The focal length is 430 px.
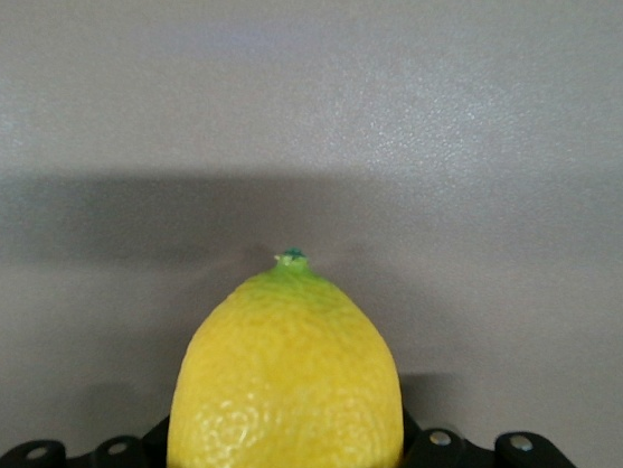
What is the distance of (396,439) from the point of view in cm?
10.3

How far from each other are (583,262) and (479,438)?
0.234 feet

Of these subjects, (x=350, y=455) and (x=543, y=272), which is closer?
(x=350, y=455)

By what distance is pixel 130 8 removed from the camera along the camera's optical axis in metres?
0.133

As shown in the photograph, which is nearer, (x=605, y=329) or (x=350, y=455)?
(x=350, y=455)

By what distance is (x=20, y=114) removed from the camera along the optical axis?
13.7 centimetres

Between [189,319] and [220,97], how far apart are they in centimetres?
7.3

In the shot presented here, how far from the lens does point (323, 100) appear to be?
0.136 metres

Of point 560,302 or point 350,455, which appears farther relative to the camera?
point 560,302

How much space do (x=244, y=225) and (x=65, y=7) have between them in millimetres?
86

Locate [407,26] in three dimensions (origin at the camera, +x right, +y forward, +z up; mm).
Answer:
(30, 133, 65)

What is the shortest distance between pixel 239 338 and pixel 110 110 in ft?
0.281

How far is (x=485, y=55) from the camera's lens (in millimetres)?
134

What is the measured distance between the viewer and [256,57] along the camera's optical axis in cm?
13.5

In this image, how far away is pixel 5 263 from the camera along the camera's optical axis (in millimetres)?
144

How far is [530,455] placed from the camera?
0.095 meters

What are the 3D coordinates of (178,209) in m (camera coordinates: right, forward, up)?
(-0.043, 0.141, 0.008)

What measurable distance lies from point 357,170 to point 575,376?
0.347ft

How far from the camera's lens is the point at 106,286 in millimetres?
145

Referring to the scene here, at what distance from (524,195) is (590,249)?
30 millimetres

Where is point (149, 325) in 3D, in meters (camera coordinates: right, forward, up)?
(-0.054, 0.146, -0.031)
